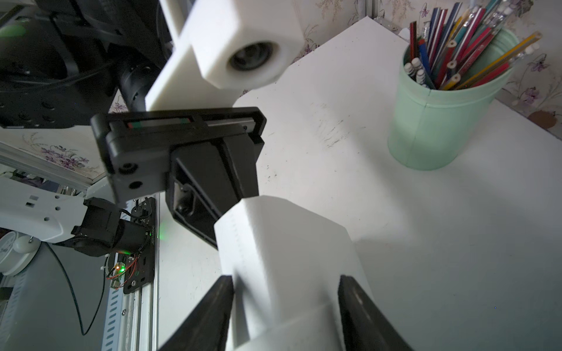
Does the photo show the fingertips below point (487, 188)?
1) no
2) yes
2) yes
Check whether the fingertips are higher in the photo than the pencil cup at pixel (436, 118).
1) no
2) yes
1) no
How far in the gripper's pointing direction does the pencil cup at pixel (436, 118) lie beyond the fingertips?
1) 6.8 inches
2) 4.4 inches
1) 6.8 inches
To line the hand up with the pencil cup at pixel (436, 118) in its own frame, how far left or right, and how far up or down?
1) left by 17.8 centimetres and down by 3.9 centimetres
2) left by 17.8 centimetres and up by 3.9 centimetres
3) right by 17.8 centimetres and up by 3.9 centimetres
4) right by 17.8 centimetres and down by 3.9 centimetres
3) right by 17.8 centimetres and up by 3.9 centimetres
